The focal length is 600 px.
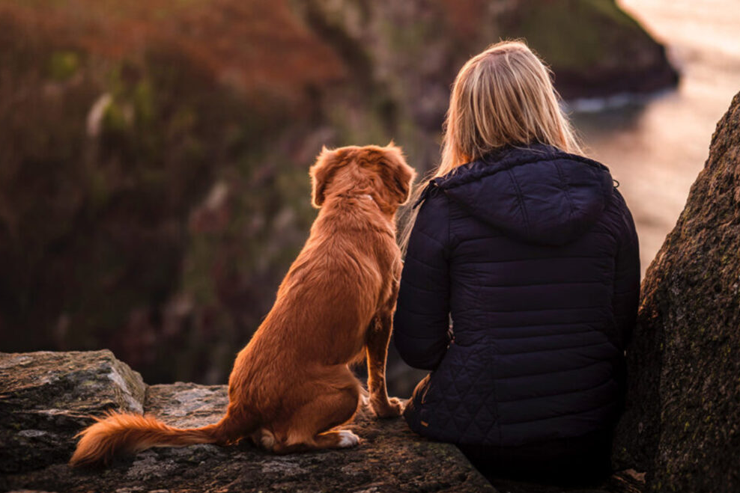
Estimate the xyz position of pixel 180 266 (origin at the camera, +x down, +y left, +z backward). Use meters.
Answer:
(0.57, 5.34, -16.99)

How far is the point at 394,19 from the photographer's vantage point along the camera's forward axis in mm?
22736

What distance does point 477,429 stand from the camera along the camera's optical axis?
278 centimetres

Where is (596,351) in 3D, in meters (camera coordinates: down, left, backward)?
(0.48, -1.03, -2.73)

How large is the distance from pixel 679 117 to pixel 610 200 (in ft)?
67.1

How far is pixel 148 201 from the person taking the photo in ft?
54.8

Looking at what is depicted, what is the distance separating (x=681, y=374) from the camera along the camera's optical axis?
245 centimetres

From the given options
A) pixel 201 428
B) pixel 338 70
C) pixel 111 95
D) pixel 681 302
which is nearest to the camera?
pixel 681 302

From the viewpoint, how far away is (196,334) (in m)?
16.6

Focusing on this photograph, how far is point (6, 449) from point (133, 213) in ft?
47.3

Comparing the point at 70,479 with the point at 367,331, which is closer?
the point at 70,479

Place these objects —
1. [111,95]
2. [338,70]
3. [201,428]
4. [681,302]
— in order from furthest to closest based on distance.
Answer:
[338,70], [111,95], [201,428], [681,302]

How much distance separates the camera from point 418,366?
10.1 ft

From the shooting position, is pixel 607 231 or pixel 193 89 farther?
pixel 193 89

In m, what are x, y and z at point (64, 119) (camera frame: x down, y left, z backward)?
(-3.32, 7.99, -15.77)

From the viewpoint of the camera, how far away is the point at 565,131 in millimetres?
3105

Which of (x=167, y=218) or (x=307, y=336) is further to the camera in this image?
(x=167, y=218)

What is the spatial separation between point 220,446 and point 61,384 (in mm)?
1084

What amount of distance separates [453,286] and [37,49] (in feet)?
55.7

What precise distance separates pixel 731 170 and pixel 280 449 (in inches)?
96.0

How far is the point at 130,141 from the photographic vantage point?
55.2 ft

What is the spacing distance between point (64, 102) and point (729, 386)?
17188 mm

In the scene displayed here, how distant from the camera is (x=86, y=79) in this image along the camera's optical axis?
16287 mm
